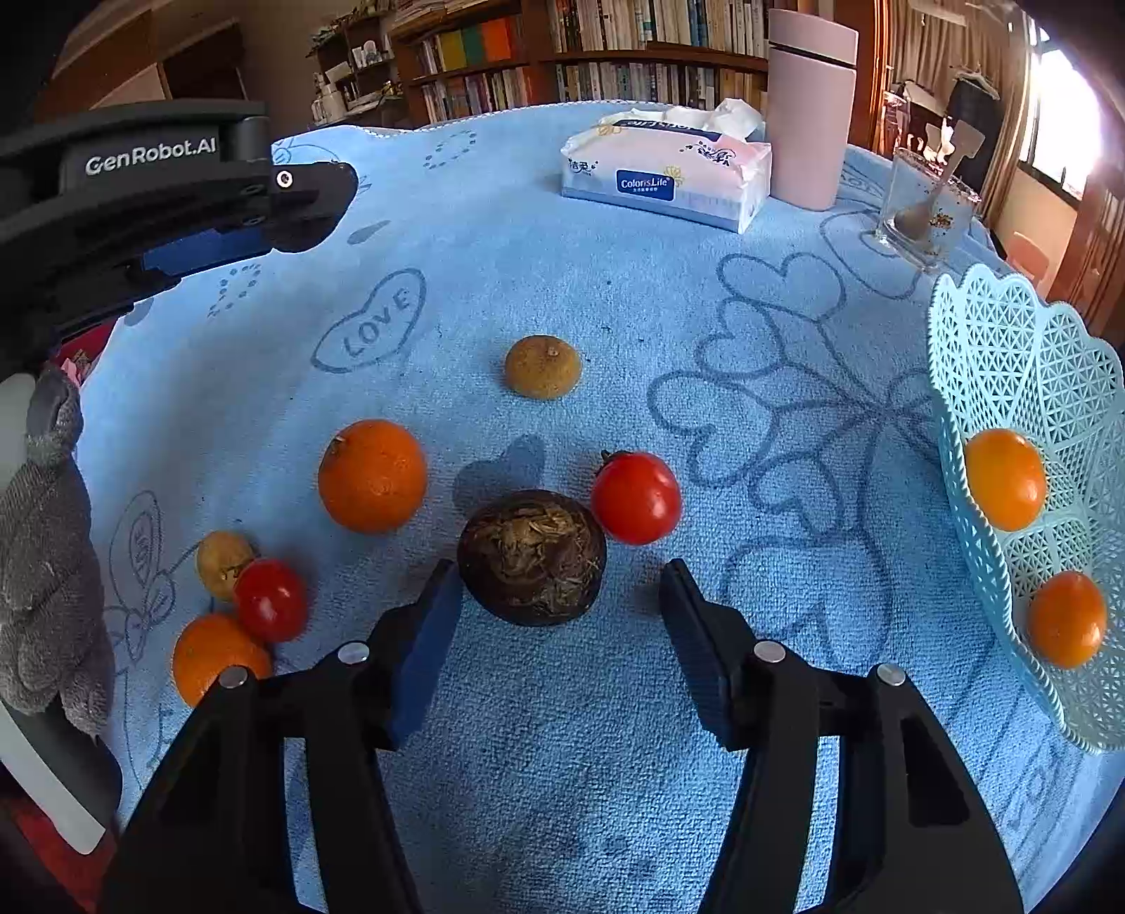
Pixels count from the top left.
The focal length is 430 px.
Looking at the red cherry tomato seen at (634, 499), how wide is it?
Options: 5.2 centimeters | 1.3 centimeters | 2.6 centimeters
2.6 centimeters
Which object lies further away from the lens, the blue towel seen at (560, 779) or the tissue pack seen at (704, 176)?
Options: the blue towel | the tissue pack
the tissue pack
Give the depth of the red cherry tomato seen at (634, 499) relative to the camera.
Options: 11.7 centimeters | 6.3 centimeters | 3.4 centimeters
11.7 centimeters
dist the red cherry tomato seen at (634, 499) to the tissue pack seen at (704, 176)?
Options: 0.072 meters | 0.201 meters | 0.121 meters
0.201 meters
